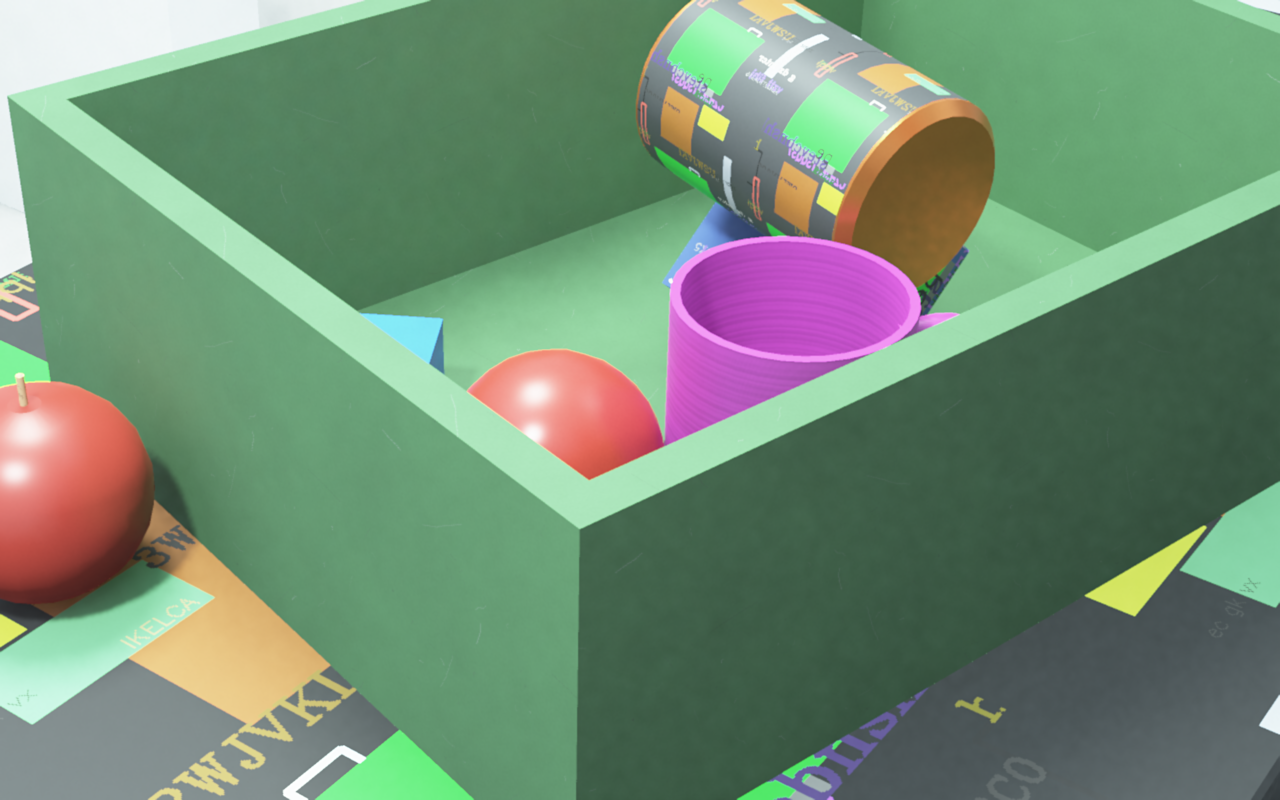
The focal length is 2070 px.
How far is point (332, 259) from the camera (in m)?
0.775
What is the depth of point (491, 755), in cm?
55.9
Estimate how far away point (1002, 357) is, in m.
0.569
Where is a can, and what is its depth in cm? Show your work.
Pixel: (815, 133)
Opposite edges: (654, 46), (973, 229)
Span in pixels = √((973 − 654)² + (229 − 46)²) = 368 px
Actual span ≈ 12.6 cm
Depth = focal length × actual span ÷ span in pixels = 2070 × 12.6 ÷ 368 = 70.9 cm
